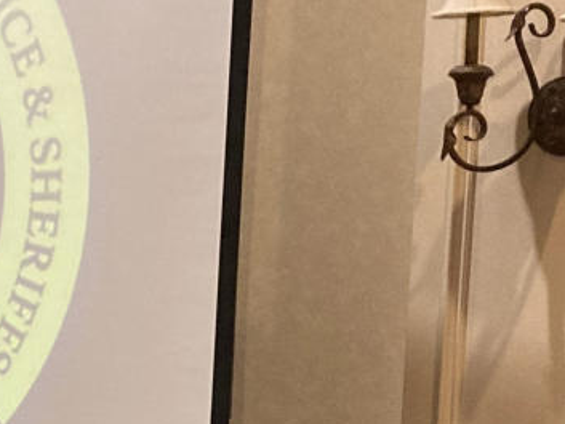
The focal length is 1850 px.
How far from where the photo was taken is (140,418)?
3680 mm

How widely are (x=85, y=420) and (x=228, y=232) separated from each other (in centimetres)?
51

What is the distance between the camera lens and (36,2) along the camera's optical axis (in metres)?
3.88

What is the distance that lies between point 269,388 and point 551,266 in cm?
82

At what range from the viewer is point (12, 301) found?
3.87 m

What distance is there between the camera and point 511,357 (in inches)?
145

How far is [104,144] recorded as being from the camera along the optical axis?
3772mm

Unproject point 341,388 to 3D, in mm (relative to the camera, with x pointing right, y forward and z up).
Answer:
(131, 4082, -389)

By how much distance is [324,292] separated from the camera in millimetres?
4110

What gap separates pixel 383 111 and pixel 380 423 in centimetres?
68

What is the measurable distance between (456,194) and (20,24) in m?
0.98

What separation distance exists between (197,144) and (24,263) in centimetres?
49

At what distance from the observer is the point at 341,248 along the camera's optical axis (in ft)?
13.4

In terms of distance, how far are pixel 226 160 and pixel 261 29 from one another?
721mm

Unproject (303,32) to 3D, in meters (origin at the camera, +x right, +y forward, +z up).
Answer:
(0.05, 4.18, 0.40)

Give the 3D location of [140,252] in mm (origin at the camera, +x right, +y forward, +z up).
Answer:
(-286, 3721, -80)

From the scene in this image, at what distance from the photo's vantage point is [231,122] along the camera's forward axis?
3.60 meters

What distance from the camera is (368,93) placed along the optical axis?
409cm
